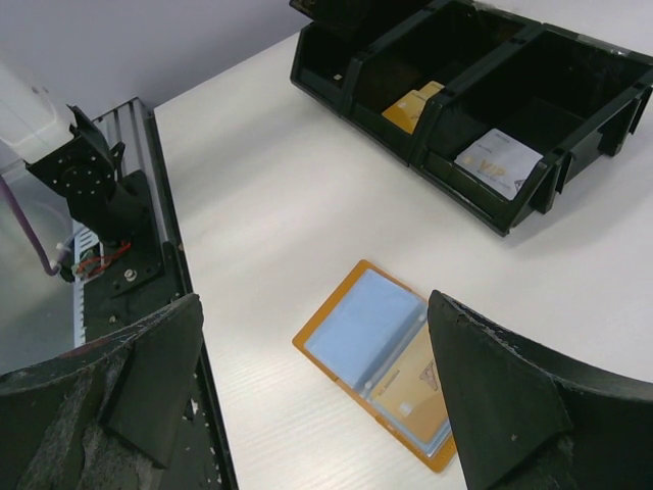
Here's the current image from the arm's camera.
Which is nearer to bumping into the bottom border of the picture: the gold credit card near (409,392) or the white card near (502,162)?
the gold credit card
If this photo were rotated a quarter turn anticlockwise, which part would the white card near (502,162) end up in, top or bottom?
top
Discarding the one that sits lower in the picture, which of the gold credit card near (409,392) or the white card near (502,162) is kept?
the white card
